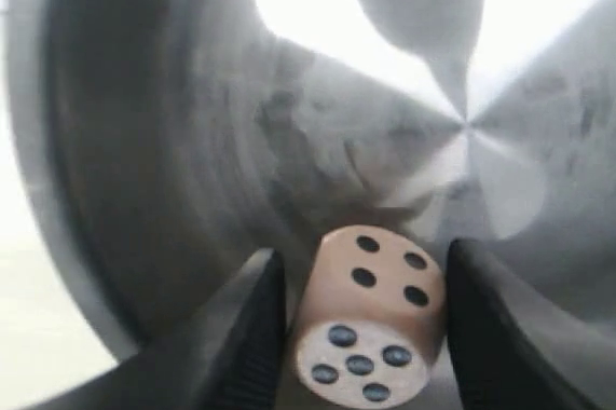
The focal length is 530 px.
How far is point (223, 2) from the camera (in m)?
0.130
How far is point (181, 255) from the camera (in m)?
0.141
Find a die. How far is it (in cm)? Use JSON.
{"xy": [370, 320], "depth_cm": 10.3}
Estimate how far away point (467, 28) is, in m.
0.128
